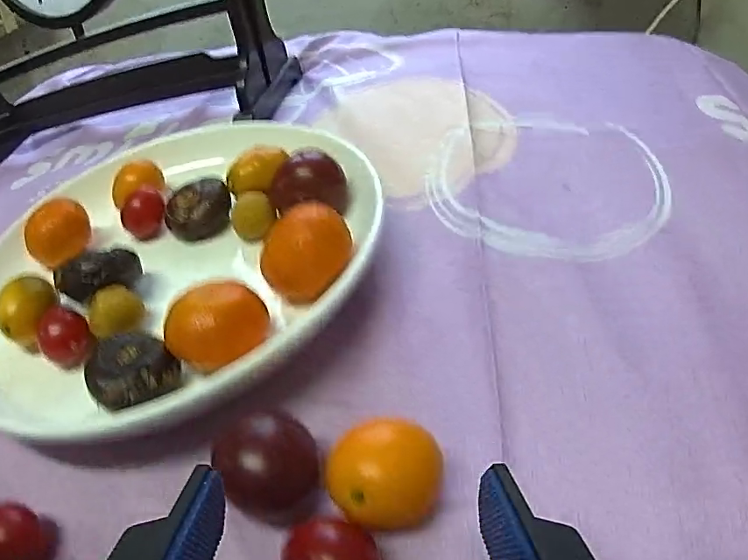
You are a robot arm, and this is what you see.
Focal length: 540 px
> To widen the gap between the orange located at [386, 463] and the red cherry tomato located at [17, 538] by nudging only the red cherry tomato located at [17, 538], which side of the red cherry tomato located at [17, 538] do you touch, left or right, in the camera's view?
Right.
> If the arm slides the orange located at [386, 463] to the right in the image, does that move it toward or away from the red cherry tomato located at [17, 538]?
Away from.
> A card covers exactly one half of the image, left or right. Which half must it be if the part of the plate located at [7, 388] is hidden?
Left.
